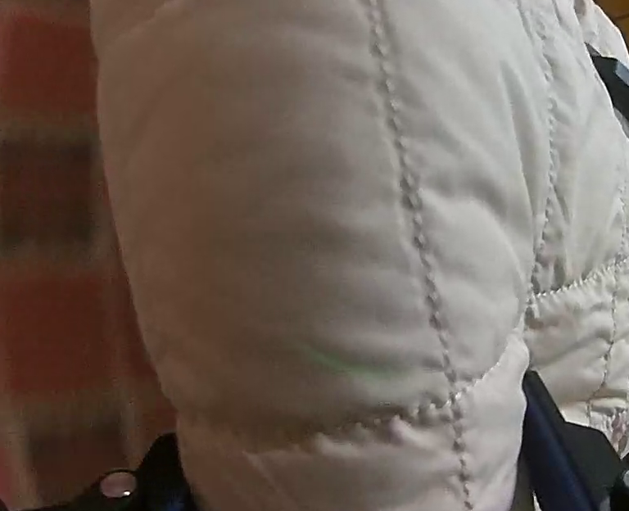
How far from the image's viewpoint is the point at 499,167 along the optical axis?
0.080 meters

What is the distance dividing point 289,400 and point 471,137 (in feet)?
0.166

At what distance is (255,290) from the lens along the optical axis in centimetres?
7.3

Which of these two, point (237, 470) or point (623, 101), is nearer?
point (237, 470)

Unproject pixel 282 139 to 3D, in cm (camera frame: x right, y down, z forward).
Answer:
(-0.5, -1.6, 7.0)

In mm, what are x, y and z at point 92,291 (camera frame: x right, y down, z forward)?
(-76, 12, 159)

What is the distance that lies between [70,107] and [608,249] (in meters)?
0.181

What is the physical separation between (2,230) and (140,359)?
0.213ft

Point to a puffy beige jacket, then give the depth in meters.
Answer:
[330,187], 0.071 meters

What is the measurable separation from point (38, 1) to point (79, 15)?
0.018m

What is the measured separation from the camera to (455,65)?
75 mm

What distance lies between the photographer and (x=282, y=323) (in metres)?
0.072

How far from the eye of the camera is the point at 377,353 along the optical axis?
73mm

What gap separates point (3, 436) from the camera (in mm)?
128

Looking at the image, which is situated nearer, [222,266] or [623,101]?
[222,266]

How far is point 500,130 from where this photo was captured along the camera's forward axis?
0.261 feet

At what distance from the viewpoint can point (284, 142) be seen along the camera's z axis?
70 mm
